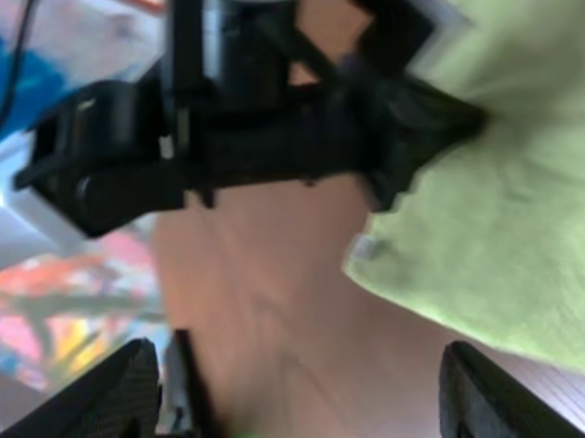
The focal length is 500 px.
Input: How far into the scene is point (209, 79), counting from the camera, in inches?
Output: 10.0 inches from the camera.
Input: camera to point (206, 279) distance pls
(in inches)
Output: The camera is 29.6 inches from point (206, 279).
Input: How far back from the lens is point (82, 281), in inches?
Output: I'd say 55.4 inches.
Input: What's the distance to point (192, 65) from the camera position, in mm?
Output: Maybe 248 millimetres.
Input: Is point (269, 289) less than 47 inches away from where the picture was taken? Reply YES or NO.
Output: YES.
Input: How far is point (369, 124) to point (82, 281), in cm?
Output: About 129.2 centimetres, straight-line.
